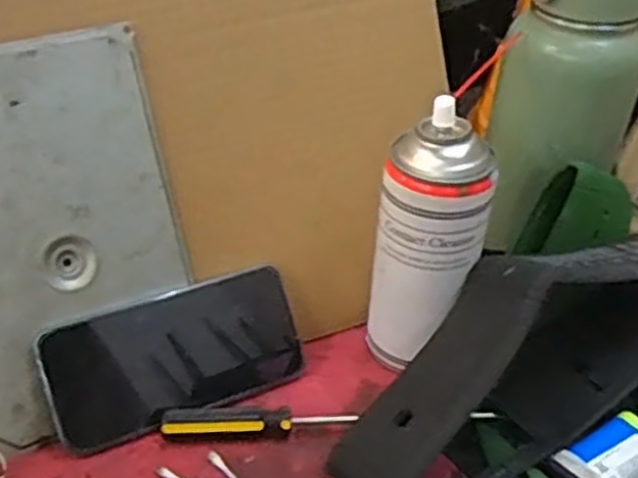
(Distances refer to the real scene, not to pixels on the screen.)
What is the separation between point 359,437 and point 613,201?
233 mm

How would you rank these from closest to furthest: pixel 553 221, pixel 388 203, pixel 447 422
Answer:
pixel 447 422 → pixel 388 203 → pixel 553 221

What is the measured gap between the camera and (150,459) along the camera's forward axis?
1.498 feet

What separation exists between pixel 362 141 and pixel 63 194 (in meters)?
0.246

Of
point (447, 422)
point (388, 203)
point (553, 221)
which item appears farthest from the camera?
point (553, 221)

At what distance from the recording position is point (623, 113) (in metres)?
0.547

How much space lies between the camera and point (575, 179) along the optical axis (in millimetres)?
519

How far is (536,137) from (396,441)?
0.776 feet

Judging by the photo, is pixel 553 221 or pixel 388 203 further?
pixel 553 221

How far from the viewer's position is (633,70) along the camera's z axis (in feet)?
1.738

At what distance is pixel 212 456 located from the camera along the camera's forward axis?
45.4 cm

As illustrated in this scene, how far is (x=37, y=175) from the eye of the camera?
0.452 m

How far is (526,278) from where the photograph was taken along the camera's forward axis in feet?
1.477

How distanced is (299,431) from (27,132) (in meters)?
0.248

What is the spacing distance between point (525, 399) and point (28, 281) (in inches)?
12.68

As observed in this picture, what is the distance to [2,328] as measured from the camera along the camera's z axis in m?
0.449

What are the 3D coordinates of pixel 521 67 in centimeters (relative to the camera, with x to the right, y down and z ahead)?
(13.1, -11.1, 52.8)

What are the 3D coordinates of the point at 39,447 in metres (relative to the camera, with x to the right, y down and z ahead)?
(-0.173, 0.130, 0.462)

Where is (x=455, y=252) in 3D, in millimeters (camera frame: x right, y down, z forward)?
(81, 9, 479)

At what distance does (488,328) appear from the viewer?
44.9cm

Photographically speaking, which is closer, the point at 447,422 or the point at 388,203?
the point at 447,422

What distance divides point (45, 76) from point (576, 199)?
1.126 ft

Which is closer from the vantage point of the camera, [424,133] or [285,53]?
[424,133]
